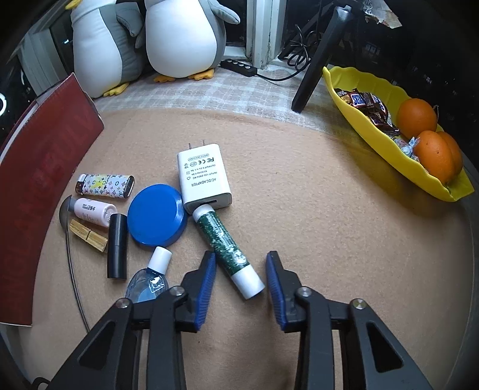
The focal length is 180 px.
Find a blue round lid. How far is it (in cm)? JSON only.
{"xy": [157, 217], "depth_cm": 12.3}
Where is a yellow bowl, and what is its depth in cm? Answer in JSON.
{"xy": [346, 79], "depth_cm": 17.9}
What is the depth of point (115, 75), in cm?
20.1
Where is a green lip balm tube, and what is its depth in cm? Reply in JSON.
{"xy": [242, 272], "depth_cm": 10.9}
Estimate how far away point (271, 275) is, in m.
0.100
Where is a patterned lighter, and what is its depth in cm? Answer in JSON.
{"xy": [113, 186], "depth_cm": 13.8}
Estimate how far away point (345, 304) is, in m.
0.066
